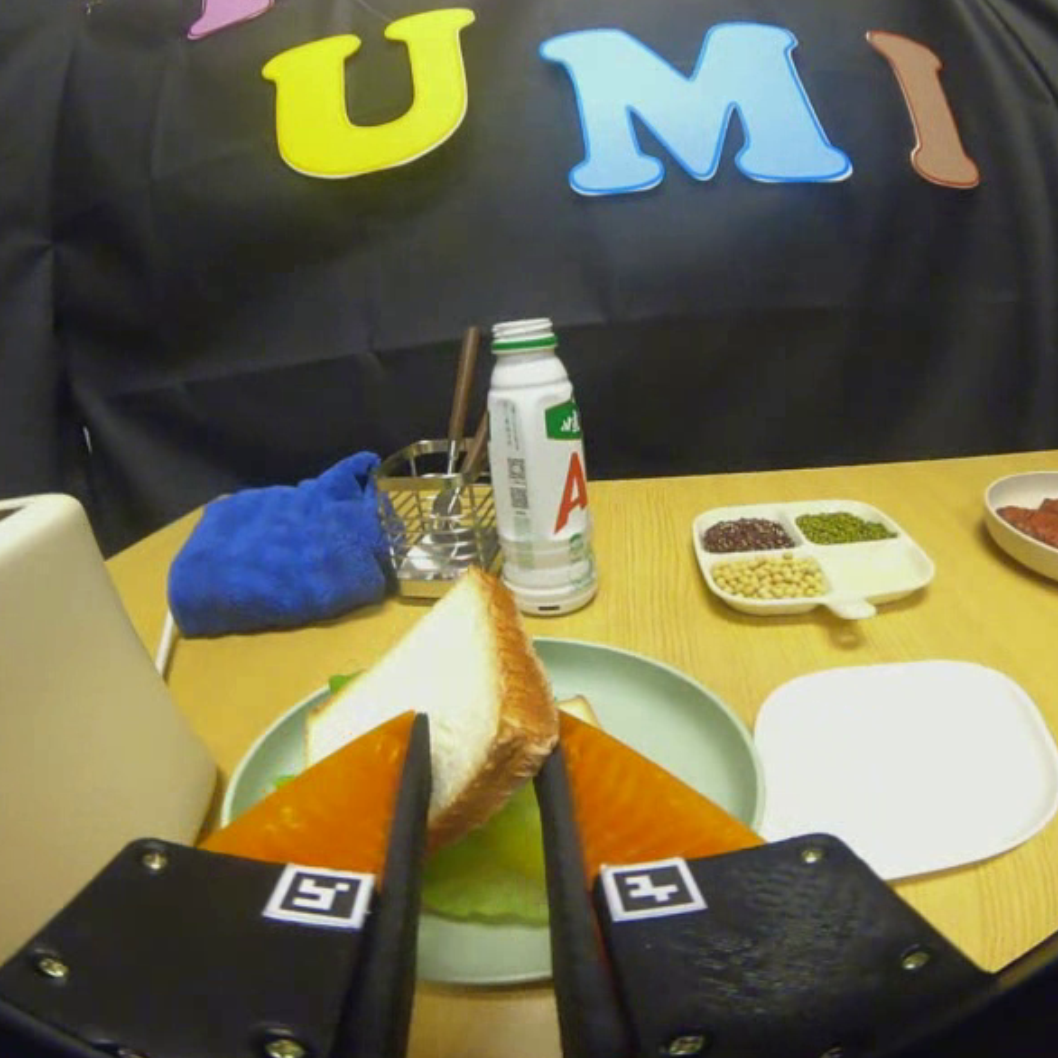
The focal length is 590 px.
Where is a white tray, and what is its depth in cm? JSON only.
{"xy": [872, 571], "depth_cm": 32.3}
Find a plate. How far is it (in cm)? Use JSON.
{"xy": [656, 706], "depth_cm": 25.5}
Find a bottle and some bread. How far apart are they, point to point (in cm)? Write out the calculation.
Bottle: pixel (535, 412), depth ≈ 33.8 cm
Bread: pixel (488, 692), depth ≈ 12.7 cm
Gap in the image plane ≈ 10.5 cm
Depth gap = 33.8 - 12.7 = 21.1 cm
Straight-line distance = √(gap in the image plane² + depth gap²) = √(10.5² + 21.1²) = 23.6 cm
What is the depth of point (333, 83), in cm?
62.3
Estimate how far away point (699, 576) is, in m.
0.39
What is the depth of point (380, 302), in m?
0.71
